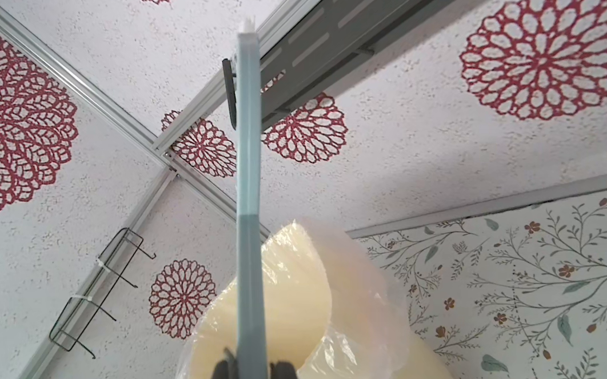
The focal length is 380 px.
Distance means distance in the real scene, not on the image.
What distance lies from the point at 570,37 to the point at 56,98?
93.3 centimetres

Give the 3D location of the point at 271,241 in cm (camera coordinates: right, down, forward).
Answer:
(-4.4, 6.0, 48.6)

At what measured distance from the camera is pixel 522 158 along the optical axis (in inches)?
23.49

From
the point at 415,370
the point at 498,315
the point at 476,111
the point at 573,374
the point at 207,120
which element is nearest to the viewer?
the point at 415,370

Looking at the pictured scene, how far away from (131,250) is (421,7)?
74.8cm

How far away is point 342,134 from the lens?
686mm

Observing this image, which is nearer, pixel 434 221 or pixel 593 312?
pixel 593 312

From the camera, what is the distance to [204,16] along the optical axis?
0.582 m

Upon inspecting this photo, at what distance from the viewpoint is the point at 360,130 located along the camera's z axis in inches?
26.06

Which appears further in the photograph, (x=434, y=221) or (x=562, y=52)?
(x=434, y=221)

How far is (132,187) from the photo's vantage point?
883mm

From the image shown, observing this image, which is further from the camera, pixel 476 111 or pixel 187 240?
pixel 187 240

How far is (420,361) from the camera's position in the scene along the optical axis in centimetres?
38.7

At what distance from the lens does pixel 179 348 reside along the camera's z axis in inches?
34.83

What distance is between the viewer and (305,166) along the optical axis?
79.2 cm

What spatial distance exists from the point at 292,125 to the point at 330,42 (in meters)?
0.266

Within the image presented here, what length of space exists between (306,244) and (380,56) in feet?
0.886

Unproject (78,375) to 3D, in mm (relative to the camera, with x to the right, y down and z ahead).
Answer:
(-455, 349, 742)

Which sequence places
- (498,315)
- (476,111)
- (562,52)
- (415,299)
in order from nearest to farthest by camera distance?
1. (562,52)
2. (498,315)
3. (476,111)
4. (415,299)

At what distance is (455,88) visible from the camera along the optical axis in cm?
54.7

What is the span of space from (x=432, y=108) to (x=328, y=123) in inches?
6.76

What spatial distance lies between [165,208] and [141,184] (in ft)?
0.269

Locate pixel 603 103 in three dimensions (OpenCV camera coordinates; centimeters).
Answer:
(35.0, -9.8, 49.7)
